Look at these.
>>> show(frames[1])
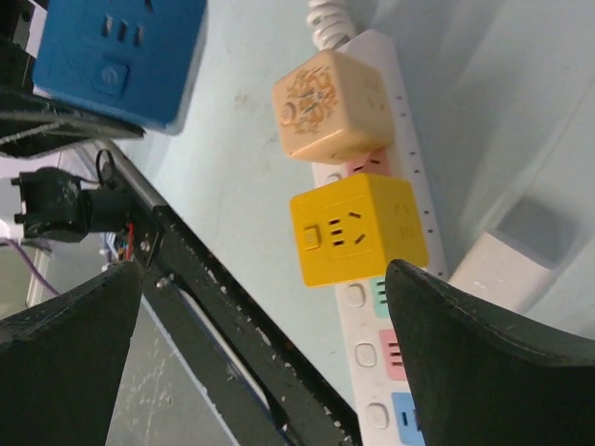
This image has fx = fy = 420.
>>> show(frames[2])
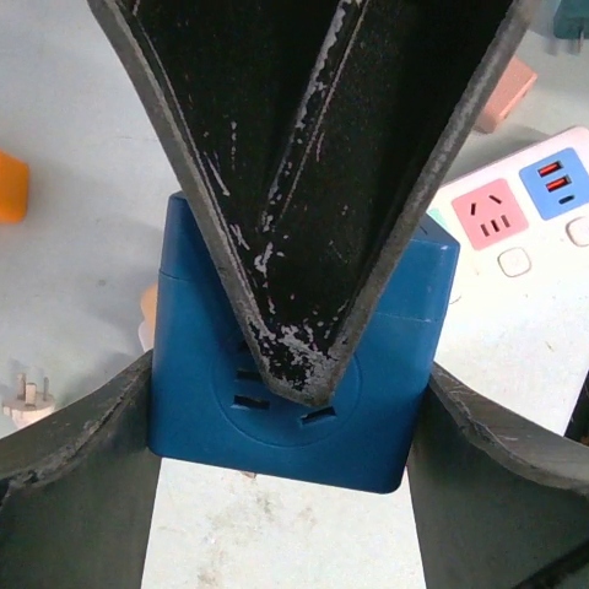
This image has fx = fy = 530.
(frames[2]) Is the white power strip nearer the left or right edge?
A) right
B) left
A)
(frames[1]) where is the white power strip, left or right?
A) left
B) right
B)
